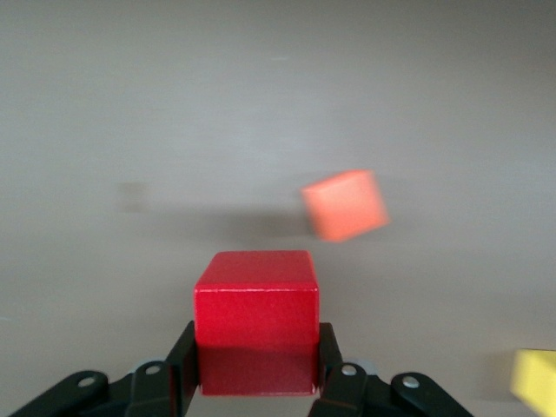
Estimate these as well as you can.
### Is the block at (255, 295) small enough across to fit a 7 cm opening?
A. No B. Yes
B.

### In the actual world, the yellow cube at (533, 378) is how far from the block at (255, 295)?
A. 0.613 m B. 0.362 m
B.

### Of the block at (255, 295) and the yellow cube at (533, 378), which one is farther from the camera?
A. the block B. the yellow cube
B.

